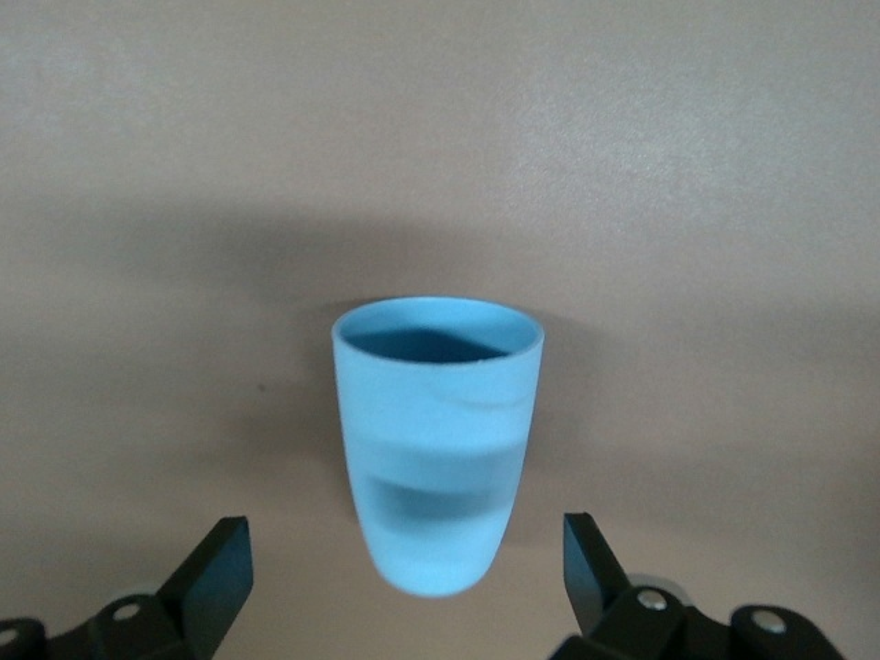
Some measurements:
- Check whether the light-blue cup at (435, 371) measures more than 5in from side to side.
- No
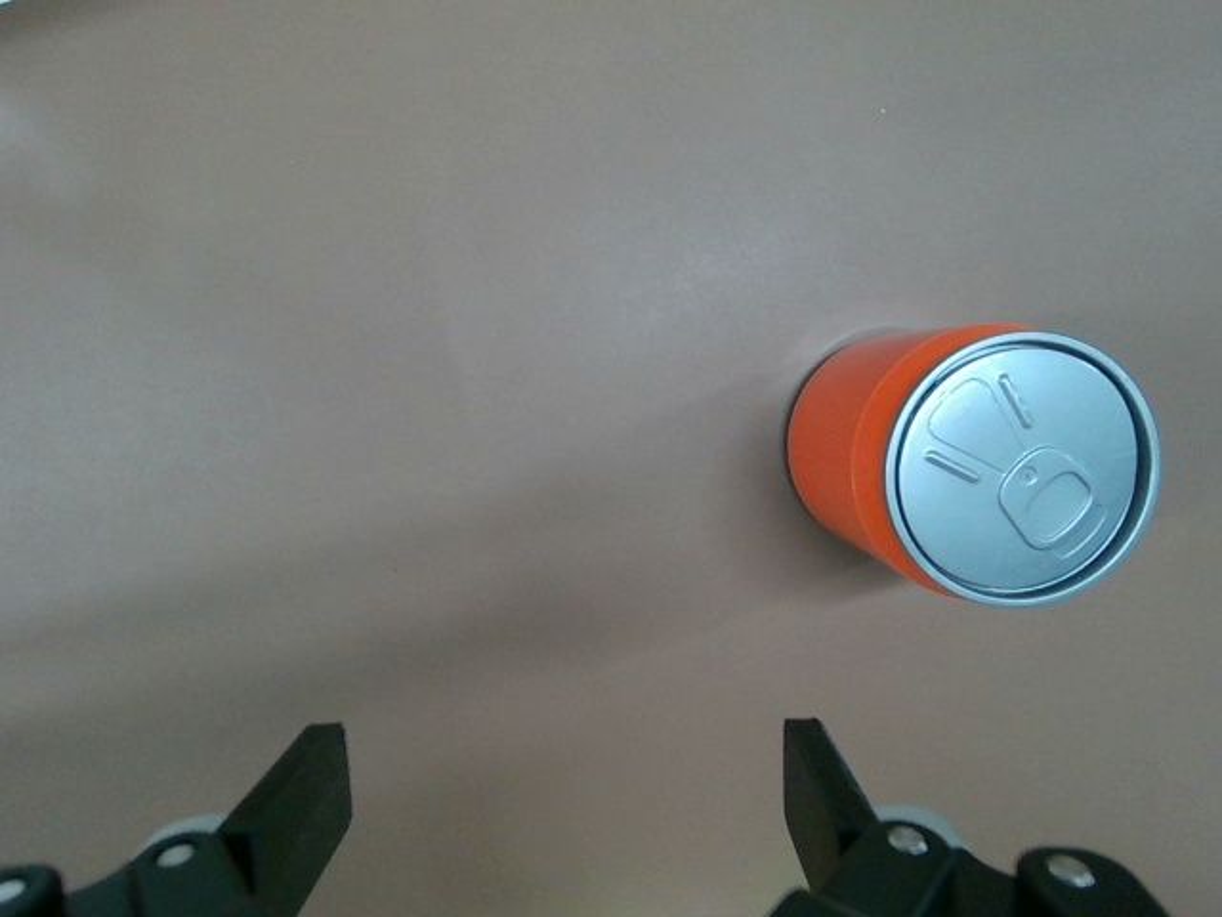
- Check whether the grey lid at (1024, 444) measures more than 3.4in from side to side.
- Yes
